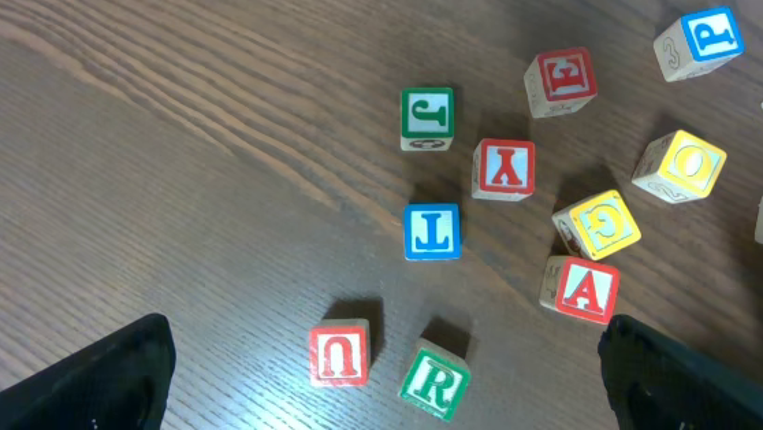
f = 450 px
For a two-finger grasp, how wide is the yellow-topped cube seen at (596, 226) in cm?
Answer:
about 3.7 cm
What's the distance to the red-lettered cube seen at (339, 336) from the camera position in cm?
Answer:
about 23.6 cm
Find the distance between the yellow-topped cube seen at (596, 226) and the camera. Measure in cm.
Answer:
about 23.9 cm
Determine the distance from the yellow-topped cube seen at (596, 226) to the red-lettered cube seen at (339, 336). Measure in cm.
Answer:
about 15.0 cm
